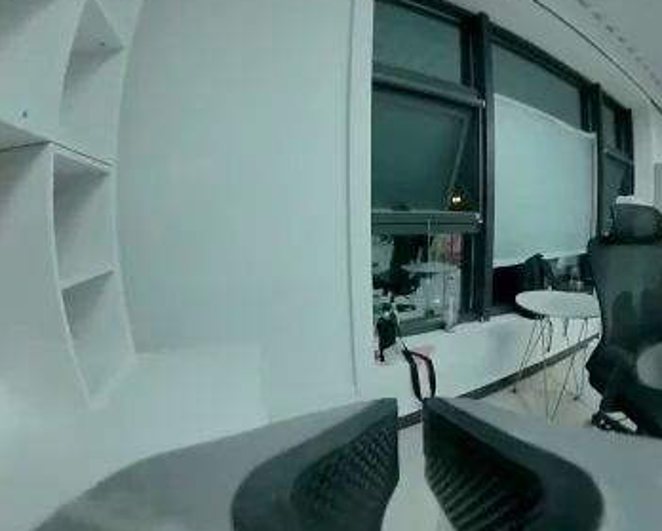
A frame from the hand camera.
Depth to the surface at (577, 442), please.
5.0 cm, roughly.
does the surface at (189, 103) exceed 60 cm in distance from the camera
Yep
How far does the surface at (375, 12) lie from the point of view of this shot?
131.5 cm or so.
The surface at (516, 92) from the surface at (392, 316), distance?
It comes to 181.9 cm.
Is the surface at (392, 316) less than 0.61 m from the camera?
Nope
